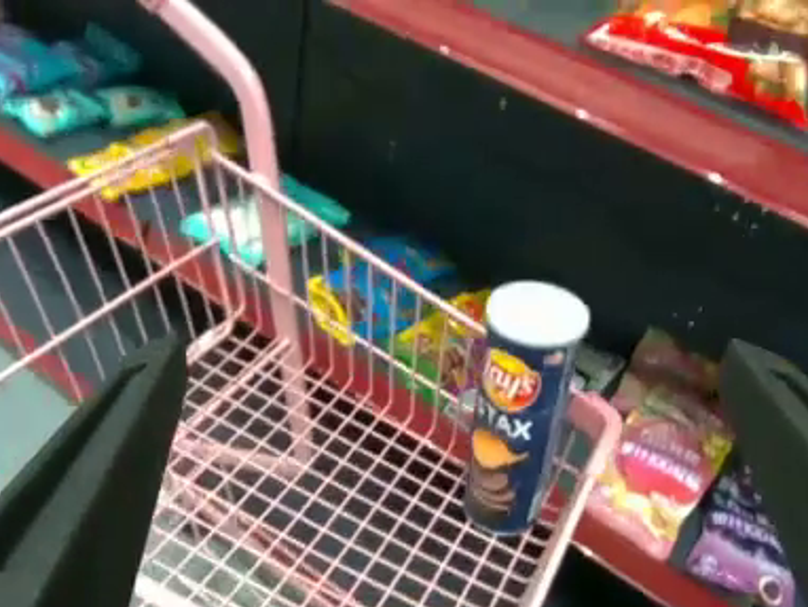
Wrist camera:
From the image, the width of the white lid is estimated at 0.068 m.
